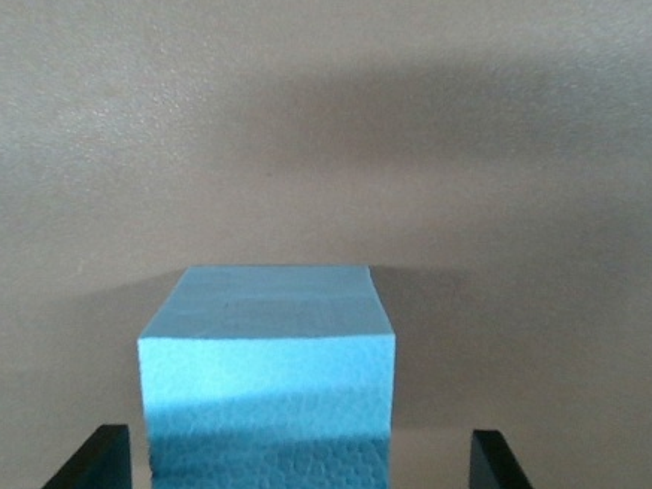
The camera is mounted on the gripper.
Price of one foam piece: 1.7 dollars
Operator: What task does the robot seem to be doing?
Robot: Picking up or putting down a block
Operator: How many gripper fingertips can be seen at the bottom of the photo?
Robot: Two gripper fingertips can be seen.
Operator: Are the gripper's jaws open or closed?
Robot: The gripper's jaws are open.
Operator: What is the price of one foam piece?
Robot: One foam piece costs 1.7 dollars.
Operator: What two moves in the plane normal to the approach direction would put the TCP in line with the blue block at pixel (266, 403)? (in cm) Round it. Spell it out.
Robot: Left: one centimetre, up: three centimetres
